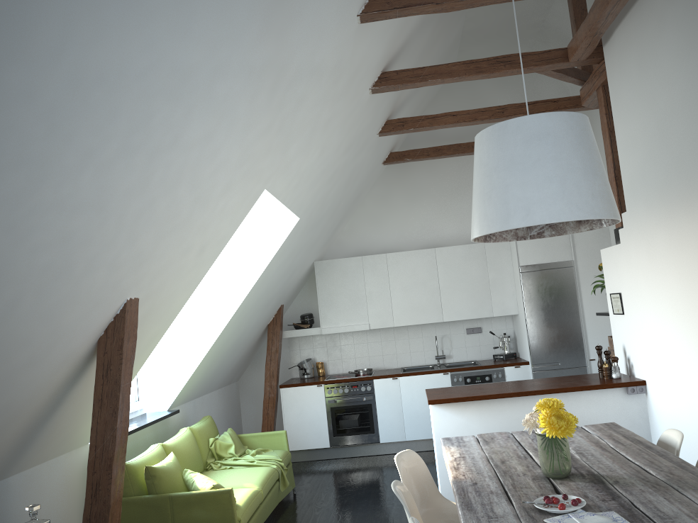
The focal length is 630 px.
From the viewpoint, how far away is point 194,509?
410 centimetres

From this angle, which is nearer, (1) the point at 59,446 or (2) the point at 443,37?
(1) the point at 59,446

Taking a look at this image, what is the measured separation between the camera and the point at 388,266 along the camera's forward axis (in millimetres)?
7719

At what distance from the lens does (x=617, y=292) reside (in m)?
5.28

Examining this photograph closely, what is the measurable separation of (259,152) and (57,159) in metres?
1.77

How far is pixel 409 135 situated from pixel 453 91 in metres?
0.82

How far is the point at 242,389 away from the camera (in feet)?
27.0

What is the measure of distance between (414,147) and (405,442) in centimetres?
374

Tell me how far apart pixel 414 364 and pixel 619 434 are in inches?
174

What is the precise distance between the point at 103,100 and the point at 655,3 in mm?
3464

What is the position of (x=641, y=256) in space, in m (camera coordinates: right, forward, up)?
(2.17, 4.66, 0.04)

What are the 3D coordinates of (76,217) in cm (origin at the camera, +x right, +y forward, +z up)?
(-109, 251, 17)

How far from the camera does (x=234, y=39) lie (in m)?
2.76

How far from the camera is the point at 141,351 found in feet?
13.7

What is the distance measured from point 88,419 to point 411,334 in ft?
15.5

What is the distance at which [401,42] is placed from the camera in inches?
205

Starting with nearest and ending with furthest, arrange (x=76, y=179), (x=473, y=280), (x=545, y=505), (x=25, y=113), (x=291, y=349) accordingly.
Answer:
(x=25, y=113)
(x=76, y=179)
(x=545, y=505)
(x=473, y=280)
(x=291, y=349)

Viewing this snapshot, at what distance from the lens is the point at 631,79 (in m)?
4.48

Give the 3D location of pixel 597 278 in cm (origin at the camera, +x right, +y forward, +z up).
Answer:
(285, 721, -19)

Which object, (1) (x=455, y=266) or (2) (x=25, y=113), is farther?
(1) (x=455, y=266)

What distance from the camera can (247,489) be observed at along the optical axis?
4.69 m

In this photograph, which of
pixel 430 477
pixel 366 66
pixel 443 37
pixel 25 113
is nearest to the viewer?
pixel 25 113

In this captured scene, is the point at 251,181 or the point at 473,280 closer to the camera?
the point at 251,181
